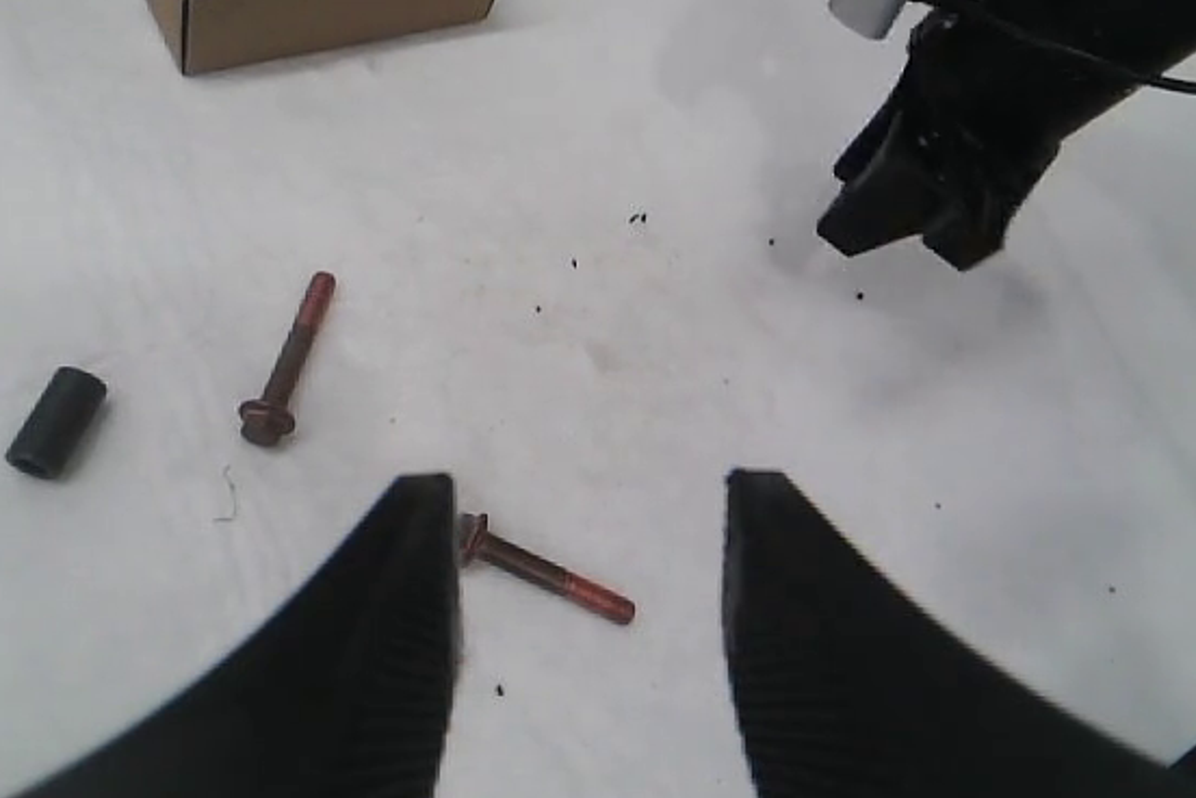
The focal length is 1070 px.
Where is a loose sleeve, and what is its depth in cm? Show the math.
Position in the image: (57, 421)
Edges: (33, 409), (83, 439)
Size in the image = sqrt((83 - 33)**2 + (439 - 409)**2) = 58 px
True size ~ 1.8 cm
Depth = focal length * true size / size in the image = 1070 * 1.8 / 58 = 33.2 cm
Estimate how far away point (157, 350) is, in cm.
39.3
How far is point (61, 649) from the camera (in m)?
0.335
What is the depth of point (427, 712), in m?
0.101
